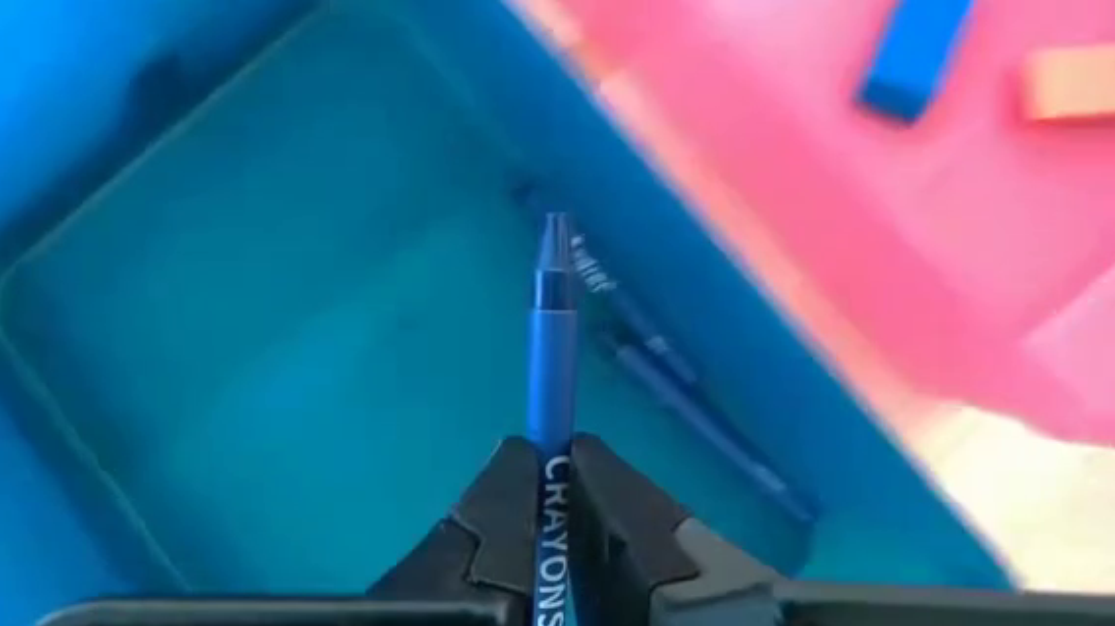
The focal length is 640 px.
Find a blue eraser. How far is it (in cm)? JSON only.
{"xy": [925, 28], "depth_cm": 18.5}
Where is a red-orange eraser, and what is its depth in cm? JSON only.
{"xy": [1072, 71], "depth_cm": 18.2}
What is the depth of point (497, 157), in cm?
20.1
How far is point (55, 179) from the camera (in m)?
0.19
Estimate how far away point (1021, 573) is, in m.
0.19
